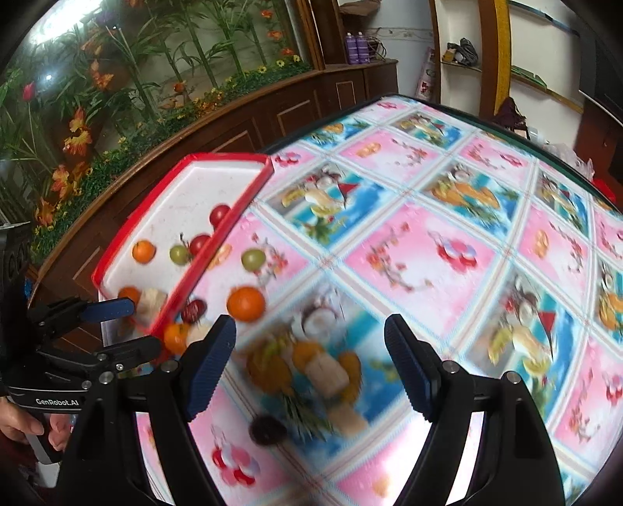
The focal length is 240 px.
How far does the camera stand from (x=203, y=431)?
0.153m

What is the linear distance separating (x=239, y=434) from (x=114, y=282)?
0.294 meters

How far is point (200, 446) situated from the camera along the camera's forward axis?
144 mm

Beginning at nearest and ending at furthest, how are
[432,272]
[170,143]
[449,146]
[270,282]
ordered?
[432,272] → [270,282] → [449,146] → [170,143]

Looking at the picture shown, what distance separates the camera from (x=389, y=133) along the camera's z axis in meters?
0.371

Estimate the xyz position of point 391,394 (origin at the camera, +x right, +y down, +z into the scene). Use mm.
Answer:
(62, 104, 152)

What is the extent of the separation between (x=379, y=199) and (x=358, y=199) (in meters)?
0.027

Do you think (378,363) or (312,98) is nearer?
(378,363)

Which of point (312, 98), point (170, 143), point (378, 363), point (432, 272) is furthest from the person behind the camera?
point (312, 98)

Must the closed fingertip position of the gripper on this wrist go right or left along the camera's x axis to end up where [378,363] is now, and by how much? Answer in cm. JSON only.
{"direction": "right", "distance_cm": 5.4}

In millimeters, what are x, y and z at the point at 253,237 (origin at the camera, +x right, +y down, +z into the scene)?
(-67, -23, 282)

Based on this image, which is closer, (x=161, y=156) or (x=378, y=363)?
(x=378, y=363)

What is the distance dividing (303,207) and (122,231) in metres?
0.298

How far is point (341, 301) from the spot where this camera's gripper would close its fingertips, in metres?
0.085

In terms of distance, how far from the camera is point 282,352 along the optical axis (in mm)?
191

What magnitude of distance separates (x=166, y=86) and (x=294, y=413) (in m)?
1.137

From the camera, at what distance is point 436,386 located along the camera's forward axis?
6.3 cm

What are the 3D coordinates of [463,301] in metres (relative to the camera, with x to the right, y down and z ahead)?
(0.139, 0.040, 0.180)

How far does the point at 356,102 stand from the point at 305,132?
3.472ft

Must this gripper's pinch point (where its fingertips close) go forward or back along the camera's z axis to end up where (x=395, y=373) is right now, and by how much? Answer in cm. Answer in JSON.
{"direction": "forward", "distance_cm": 3.2}

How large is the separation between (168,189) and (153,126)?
0.665 meters

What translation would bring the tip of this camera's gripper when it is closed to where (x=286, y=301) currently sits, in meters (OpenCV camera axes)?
(-0.022, 0.005, 0.092)

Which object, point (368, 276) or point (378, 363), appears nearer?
point (378, 363)

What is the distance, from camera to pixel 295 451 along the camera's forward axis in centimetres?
13.7

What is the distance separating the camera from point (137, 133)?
694 mm

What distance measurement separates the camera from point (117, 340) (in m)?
0.217

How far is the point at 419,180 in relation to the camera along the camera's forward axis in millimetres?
287
